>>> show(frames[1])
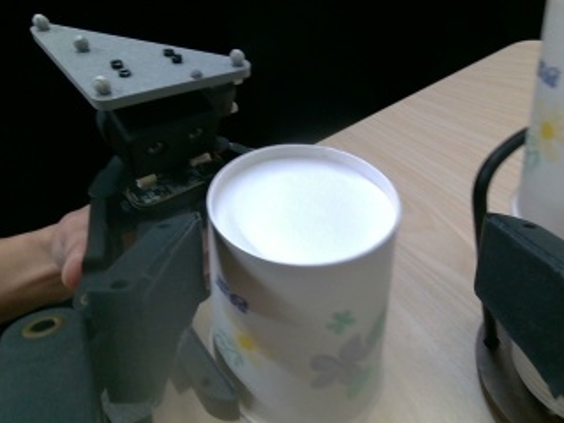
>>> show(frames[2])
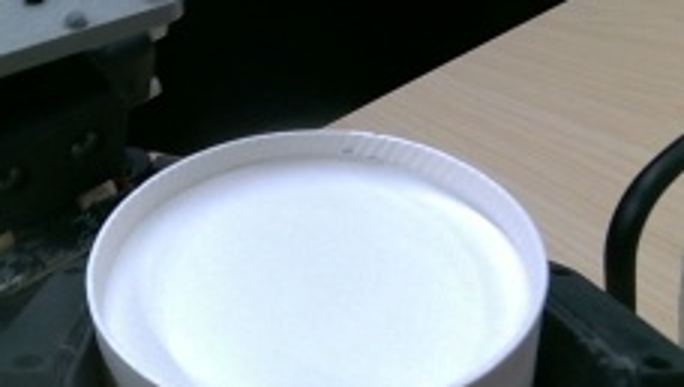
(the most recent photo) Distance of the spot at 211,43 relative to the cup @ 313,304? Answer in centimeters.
83.4
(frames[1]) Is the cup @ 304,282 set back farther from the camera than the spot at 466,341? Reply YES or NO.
NO
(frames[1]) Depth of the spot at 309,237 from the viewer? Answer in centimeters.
9.5
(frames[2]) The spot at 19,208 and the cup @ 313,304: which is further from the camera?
spot at 19,208
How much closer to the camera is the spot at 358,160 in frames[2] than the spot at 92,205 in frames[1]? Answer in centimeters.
8.3
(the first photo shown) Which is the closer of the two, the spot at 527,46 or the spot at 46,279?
spot at 46,279
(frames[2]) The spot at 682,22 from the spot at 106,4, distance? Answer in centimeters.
45.4
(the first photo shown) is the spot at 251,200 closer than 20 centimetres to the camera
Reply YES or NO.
YES
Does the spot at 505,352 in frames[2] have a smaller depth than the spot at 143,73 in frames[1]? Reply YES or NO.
YES
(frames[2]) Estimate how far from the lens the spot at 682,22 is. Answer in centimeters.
48.3
